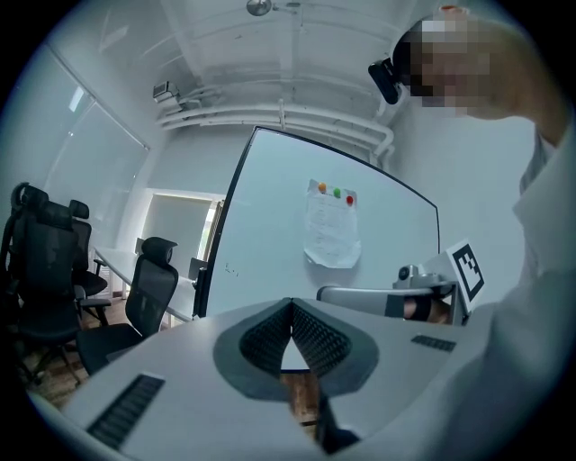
The surface at (242, 135) and the surface at (191, 230): distance?
1.45 m.
Can you tell me whether the surface at (316, 226) or the surface at (256, 124) is closer to the camera?
The surface at (316, 226).
Which of the surface at (340, 118) and the surface at (242, 135) is at the greater distance from the camera?
The surface at (242, 135).
